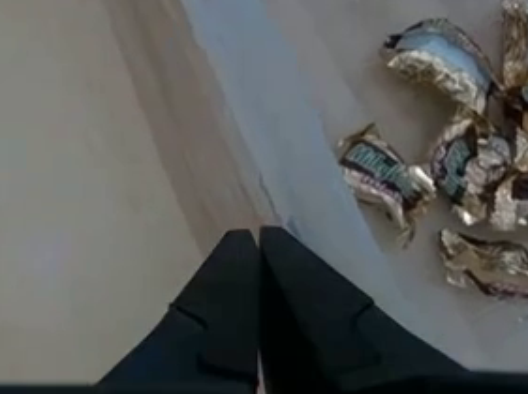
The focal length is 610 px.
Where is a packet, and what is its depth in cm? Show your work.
Pixel: (391, 184)
Opposite edges: (345, 137), (419, 214)
Size in the image = √((419 − 345)² + (214 − 137)²) = 107 px
Physical size ≈ 4.3 cm
Depth = focal length × physical size / size in the image = 610 × 4.3 / 107 = 24.5 cm
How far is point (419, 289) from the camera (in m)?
0.244
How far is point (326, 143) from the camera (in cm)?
25.6
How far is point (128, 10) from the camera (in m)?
0.269
